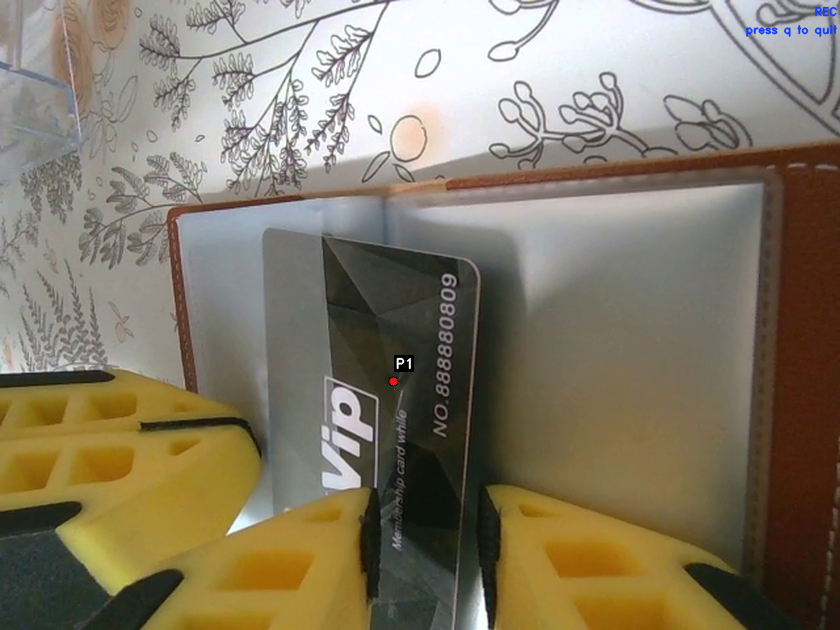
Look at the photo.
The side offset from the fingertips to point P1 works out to 6 millimeters left.
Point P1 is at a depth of 90 millimeters.
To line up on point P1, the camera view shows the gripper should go up.
